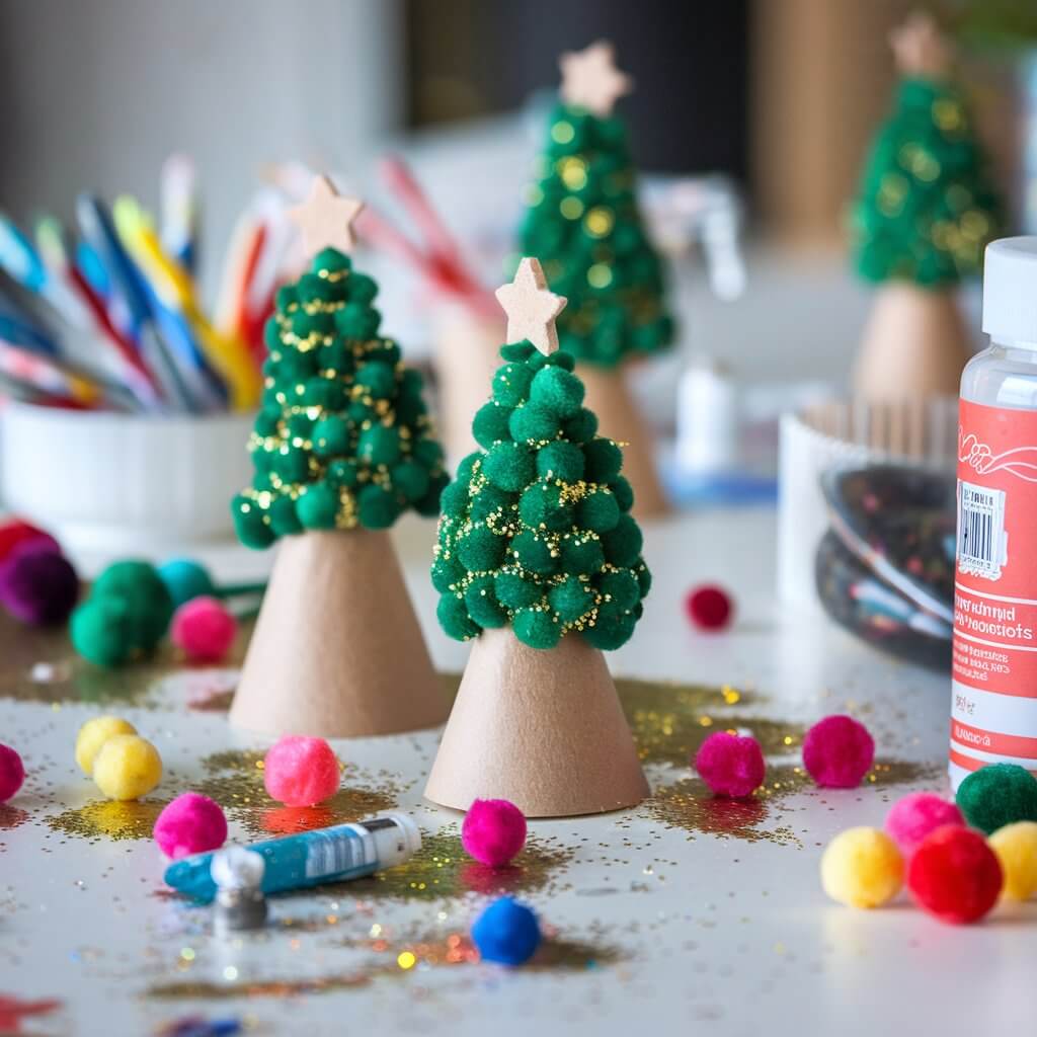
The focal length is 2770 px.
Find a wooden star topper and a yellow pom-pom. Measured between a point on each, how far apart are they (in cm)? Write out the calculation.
Wooden star topper: at (531, 307), depth ≈ 68.2 cm
Yellow pom-pom: at (862, 868), depth ≈ 64.0 cm
Gap in the image plane ≈ 15.3 cm
Depth gap = 68.2 − 64.0 = 4.2 cm
Distance = √(gap in the image plane² + depth gap²) = √(15.3² + 4.2²) = 15.9 cm
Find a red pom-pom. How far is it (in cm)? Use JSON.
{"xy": [955, 874], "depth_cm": 62.9}
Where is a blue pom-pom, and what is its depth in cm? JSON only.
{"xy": [506, 933], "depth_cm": 61.0}
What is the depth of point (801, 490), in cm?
89.7
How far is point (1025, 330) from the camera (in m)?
0.658
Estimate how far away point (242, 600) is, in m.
0.915
